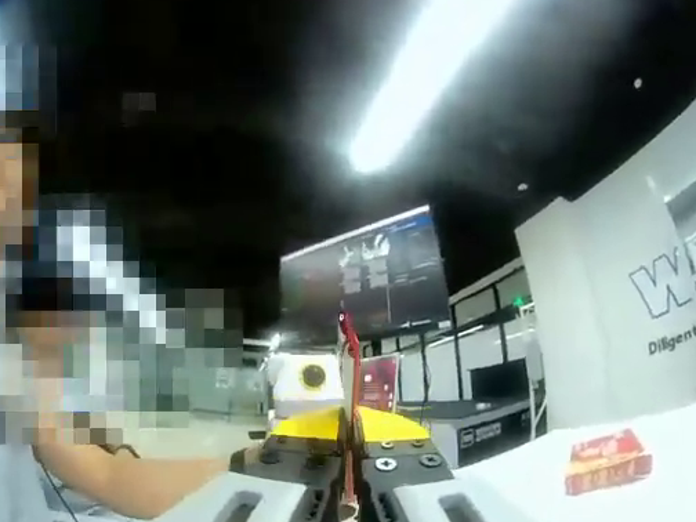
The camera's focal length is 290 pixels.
Q1. what is distance of the spot at pixel (503, 482) to the camera
A: 2.9 feet B: 1.6 feet
A1. B

Q2. Give the 3D distance separating the spot at pixel (488, 62) and the spot at pixel (503, 482).
A: 4.6 feet B: 7.0 feet
A2. B

Q3. I need to know if the spot at pixel (571, 101) is closer than 2 feet to the camera.
A: Yes B: No
A3. B

Q4. I want to know how far the spot at pixel (571, 113) is from the camera.
A: 2.7 feet B: 5.1 feet
A4. B

Q5. Find the depth of the spot at pixel (448, 142).
A: 2.5 feet B: 6.8 feet C: 1.5 feet D: 4.1 feet
A5. B

Q6. Okay, the spot at pixel (421, 46) versus the spot at pixel (488, 62): which one's closer to the camera?
A: the spot at pixel (488, 62) B: the spot at pixel (421, 46)
A6. B

Q7. Please compute the straight-line distance between the spot at pixel (571, 113) and the spot at pixel (571, 101).
A: 0.7 feet B: 0.4 feet
A7. B

